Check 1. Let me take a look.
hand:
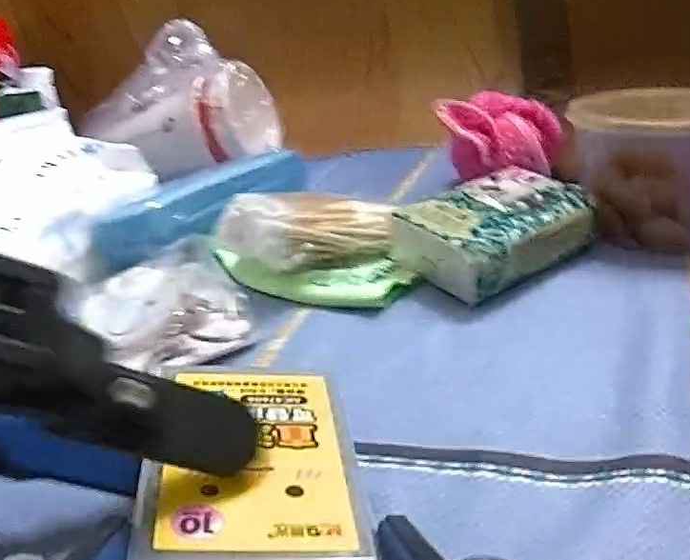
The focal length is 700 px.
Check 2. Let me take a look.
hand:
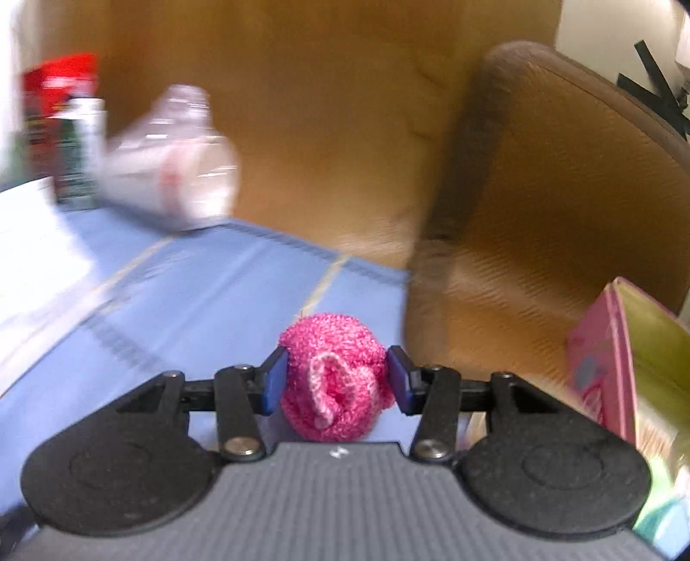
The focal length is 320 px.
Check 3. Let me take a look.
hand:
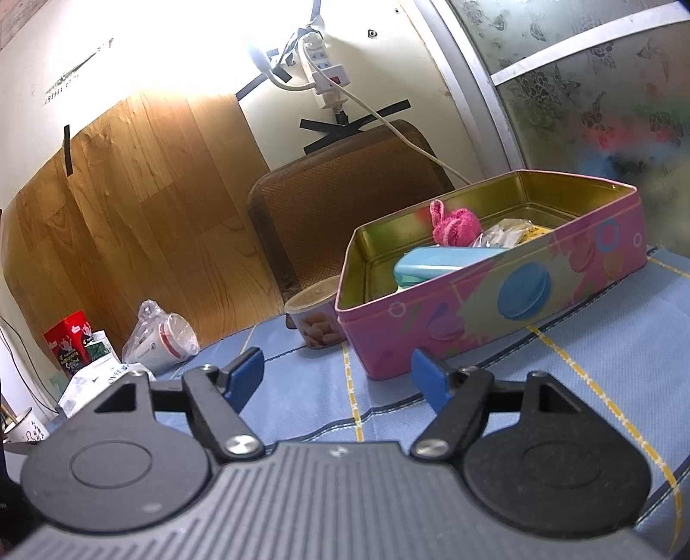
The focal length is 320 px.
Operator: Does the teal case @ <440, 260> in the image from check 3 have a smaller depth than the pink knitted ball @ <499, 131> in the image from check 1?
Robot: yes
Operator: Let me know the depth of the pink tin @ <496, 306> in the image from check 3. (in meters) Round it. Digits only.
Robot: 0.22
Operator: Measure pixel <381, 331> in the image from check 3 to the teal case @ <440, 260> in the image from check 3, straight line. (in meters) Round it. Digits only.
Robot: 0.10
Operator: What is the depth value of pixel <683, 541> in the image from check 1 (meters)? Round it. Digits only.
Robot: 0.14
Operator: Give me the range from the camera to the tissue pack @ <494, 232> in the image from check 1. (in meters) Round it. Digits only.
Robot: 0.26
